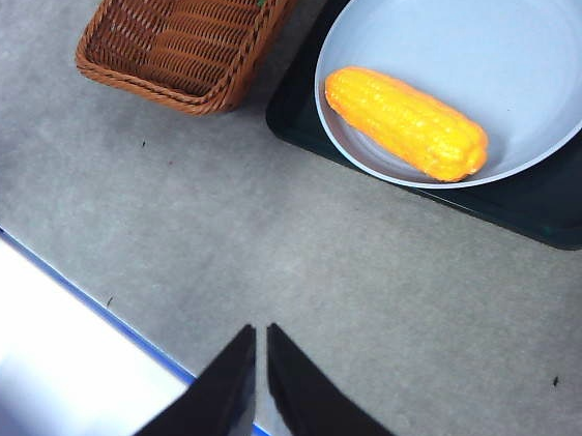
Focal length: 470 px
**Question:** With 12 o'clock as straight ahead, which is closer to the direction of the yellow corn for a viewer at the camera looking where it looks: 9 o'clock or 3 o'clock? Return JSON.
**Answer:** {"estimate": "3 o'clock"}

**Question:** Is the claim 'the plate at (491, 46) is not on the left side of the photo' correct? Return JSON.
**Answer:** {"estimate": "yes"}

